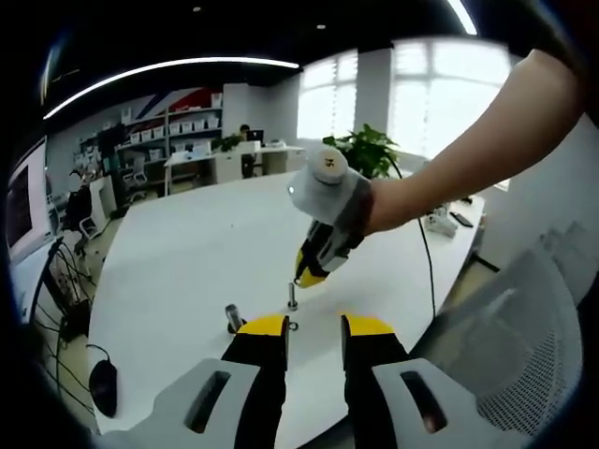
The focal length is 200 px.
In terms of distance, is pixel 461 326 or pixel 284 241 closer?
pixel 284 241

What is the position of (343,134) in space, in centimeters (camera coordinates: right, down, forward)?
(54.3, -168.1, 323.0)

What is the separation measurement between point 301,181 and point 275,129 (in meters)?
5.508

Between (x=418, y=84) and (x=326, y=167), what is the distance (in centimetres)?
276.1

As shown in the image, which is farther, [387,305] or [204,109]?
[204,109]

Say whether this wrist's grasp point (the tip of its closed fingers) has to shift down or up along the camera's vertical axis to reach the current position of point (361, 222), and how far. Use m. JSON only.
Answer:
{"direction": "up", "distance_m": 0.058}

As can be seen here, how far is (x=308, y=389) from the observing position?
0.202 meters

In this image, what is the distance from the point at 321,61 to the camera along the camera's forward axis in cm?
305.3

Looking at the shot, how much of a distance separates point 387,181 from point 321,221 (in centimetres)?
9.4

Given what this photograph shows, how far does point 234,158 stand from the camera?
2.725 m

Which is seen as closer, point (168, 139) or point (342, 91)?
point (342, 91)

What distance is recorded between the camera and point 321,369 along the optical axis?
9.12 inches

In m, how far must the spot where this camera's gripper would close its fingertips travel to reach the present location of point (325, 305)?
0.241

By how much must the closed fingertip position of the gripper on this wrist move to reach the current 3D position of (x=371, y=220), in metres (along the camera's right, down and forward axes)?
(0.070, -0.060, 0.098)

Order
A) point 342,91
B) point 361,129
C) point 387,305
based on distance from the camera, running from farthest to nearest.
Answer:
point 342,91
point 361,129
point 387,305

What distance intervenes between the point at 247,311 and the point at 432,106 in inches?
106.72

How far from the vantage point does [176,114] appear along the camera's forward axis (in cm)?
355.1

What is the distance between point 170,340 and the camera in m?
0.230

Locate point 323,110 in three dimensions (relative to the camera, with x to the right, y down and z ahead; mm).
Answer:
(214, -2329, 3433)

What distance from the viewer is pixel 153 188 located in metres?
3.396

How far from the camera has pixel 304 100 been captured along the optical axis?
377.4cm

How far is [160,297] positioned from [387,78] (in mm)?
3137

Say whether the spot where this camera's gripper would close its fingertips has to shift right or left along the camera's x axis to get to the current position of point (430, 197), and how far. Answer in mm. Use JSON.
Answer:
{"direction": "right", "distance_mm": 132}

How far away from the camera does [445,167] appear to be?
0.569 feet

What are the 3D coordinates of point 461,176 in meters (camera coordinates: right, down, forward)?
(0.161, -0.056, 0.164)

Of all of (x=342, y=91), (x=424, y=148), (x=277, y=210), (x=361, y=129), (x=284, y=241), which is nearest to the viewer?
(x=284, y=241)

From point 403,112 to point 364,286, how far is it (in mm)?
2635
